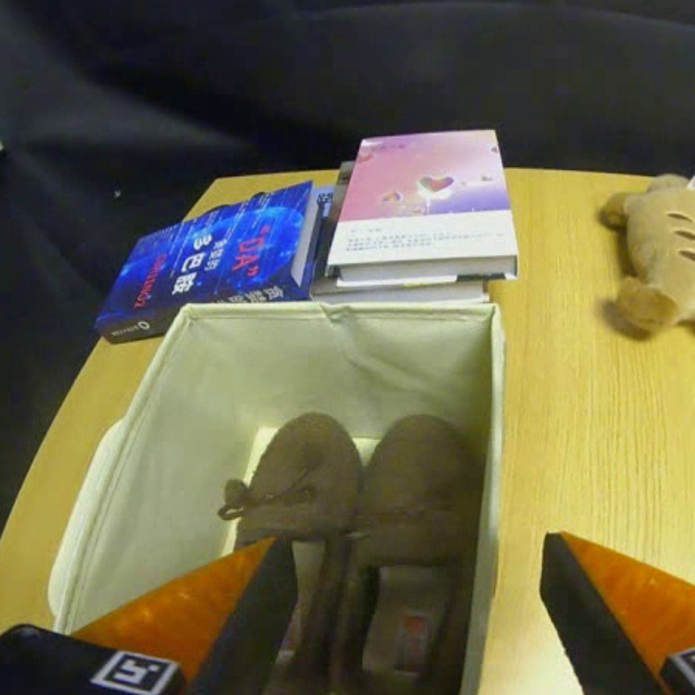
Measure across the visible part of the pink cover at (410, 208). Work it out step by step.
Real size ~ 16.1 cm
Endpoints: (336, 213), (510, 203)
Size in pixels = sqrt((510 - 336)**2 + (213 - 203)**2) = 174 px
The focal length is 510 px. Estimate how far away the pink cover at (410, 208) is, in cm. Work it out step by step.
Depth = focal length * real size / size in pixels = 510 * 16.1 / 174 = 47.2 cm
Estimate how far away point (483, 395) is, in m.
0.30
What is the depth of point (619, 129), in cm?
61.9
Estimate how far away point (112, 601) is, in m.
0.20
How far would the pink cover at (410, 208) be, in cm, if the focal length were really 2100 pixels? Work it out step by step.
Depth = focal length * real size / size in pixels = 2100 * 16.1 / 174 = 194.3 cm
